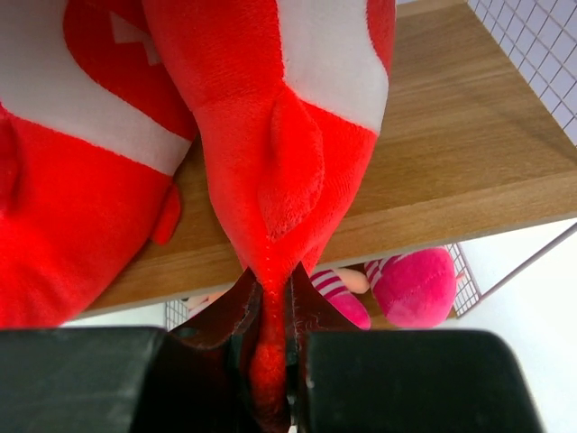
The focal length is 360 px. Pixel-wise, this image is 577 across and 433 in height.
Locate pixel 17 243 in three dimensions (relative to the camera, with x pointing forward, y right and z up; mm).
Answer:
(126, -98, -9)

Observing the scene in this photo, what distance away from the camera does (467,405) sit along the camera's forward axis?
0.097 feet

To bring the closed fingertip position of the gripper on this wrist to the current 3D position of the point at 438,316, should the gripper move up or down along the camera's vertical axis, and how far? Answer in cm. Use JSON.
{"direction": "down", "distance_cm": 6.4}

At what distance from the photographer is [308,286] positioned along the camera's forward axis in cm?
10.7

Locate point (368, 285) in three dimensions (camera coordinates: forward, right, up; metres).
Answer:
(0.356, 0.078, -0.066)

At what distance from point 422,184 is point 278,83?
0.349 ft

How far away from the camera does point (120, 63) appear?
13.2 centimetres

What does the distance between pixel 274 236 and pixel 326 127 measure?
41 mm

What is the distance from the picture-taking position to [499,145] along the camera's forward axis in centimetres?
19.2

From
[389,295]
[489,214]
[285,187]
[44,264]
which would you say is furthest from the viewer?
[389,295]

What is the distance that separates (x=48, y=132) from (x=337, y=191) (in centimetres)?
10.3

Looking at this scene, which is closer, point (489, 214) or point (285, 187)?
point (285, 187)

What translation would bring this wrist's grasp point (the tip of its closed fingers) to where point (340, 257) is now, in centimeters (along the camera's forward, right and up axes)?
(2.3, 2.9, 0.1)

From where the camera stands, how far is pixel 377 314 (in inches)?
14.77

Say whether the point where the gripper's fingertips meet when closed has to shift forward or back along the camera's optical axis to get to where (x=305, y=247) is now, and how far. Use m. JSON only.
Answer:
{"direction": "back", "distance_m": 0.030}

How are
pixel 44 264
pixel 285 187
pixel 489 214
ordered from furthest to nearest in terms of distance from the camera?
1. pixel 489 214
2. pixel 44 264
3. pixel 285 187

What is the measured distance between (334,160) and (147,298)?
118 millimetres

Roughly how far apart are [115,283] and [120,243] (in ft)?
0.113

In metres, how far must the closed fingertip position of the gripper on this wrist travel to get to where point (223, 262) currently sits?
0.043

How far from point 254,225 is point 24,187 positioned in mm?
83

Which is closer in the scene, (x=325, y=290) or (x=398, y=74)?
(x=398, y=74)

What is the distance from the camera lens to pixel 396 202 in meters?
0.182

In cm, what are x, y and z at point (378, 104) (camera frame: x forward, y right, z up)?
(12.9, 3.2, 4.2)

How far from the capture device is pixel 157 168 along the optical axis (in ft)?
0.526

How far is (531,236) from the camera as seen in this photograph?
42.8 centimetres

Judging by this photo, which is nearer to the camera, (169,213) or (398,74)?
(169,213)

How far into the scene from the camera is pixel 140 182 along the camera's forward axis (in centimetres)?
15.5
